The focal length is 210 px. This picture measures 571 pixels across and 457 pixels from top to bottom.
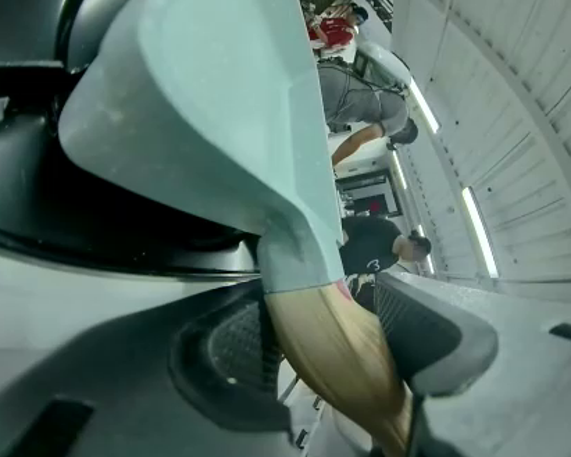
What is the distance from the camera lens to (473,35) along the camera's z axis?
41.01 inches

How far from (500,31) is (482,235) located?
2.289 metres

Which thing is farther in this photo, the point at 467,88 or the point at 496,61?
the point at 467,88

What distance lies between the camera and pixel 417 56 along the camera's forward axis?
2.334 m

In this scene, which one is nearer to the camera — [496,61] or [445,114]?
[496,61]

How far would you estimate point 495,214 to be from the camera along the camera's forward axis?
76.00 inches

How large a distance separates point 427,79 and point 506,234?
2786mm

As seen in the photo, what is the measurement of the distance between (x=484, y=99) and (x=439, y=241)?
311.5cm

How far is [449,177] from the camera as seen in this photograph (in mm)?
2743

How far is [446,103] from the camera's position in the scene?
2236 millimetres

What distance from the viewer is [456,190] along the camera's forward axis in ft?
8.732

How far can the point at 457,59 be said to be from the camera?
1.532 m

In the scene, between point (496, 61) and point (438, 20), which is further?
point (438, 20)

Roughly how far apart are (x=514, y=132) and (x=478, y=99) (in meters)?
0.701

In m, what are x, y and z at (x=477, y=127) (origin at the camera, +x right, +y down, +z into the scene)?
(2.424, -1.180, 1.757)

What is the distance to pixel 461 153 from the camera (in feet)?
7.603

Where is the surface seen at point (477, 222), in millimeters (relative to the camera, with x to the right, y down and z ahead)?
(2264, 64, 1915)
